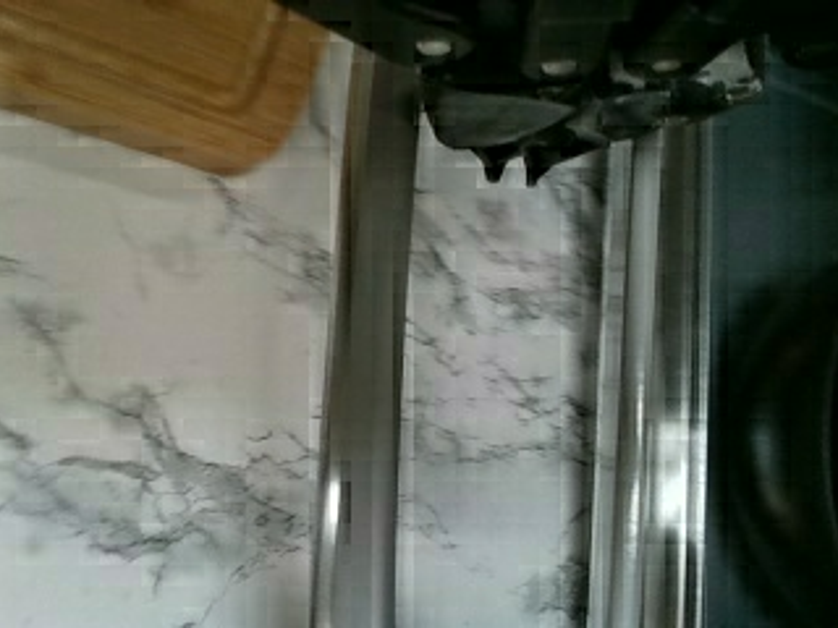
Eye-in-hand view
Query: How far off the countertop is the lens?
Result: 10.8 in.
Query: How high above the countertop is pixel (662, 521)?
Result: 1.8 in.
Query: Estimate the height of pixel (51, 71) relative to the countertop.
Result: 0.8 in.
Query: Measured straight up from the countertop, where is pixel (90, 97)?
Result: 0.7 in.
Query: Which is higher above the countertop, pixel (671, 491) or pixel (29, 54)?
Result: Pixel (671, 491).
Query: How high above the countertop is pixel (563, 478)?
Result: 0.0 in.
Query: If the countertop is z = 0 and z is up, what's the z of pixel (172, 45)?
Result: 0.8 in.
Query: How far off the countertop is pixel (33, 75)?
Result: 0.8 in.
